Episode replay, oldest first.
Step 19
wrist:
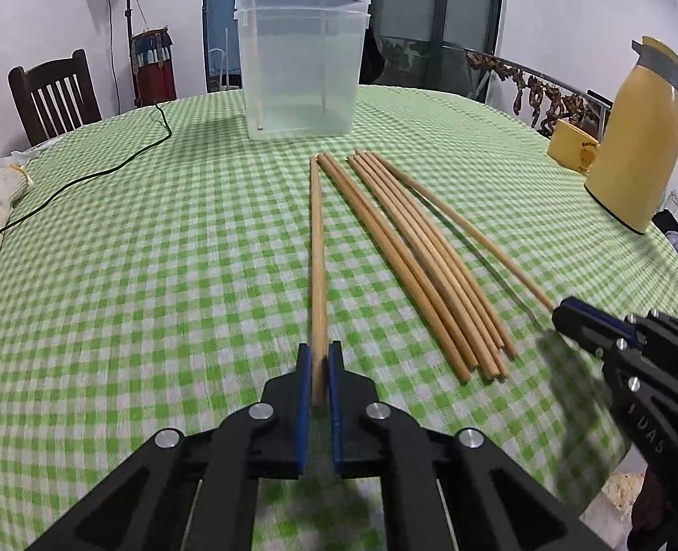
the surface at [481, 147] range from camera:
383 millimeters.
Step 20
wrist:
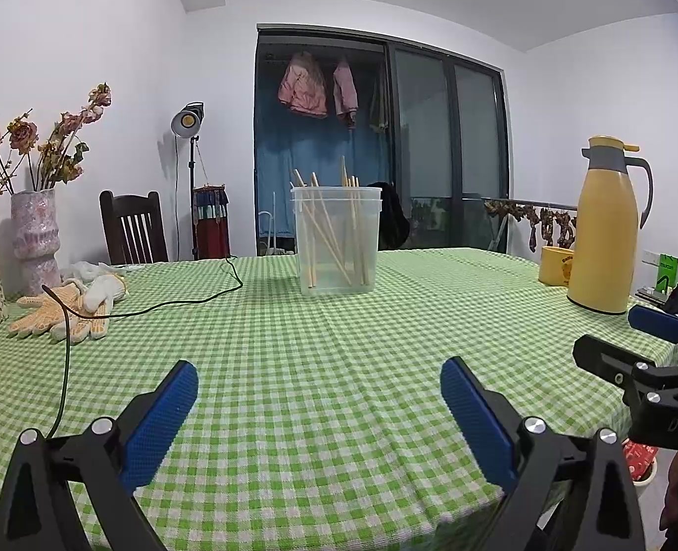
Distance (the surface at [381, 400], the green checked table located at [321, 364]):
80 millimeters.
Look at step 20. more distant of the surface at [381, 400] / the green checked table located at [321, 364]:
The green checked table located at [321, 364].
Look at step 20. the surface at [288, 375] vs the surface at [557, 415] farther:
The surface at [288, 375].
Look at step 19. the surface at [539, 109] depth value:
1398 millimeters.
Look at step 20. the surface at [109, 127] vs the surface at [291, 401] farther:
The surface at [109, 127].
